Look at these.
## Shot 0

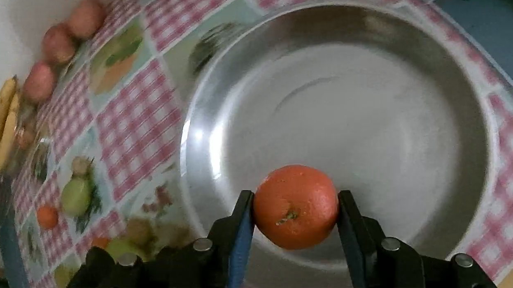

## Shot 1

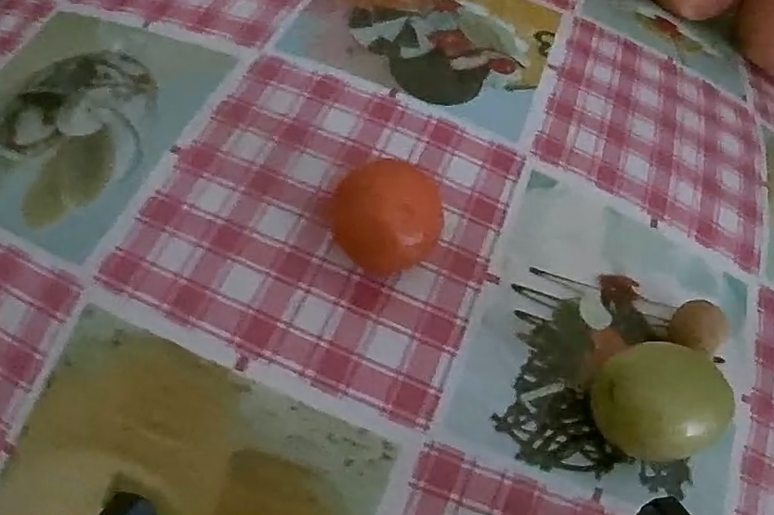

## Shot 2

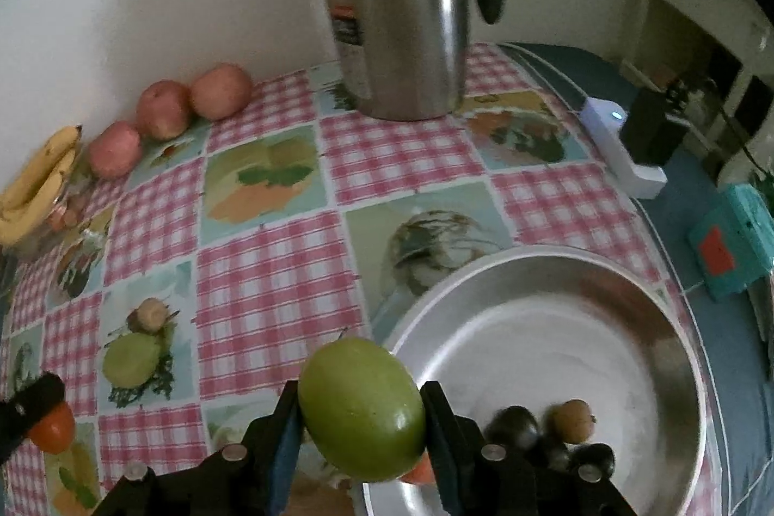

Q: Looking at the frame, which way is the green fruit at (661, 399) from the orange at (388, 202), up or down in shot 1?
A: Down.
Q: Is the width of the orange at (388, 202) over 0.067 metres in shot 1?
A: No.
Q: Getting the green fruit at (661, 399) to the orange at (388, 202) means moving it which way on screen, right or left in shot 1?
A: Left.
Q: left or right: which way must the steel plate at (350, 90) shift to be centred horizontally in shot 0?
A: Left.
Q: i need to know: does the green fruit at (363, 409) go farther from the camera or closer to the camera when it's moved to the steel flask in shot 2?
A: Farther.
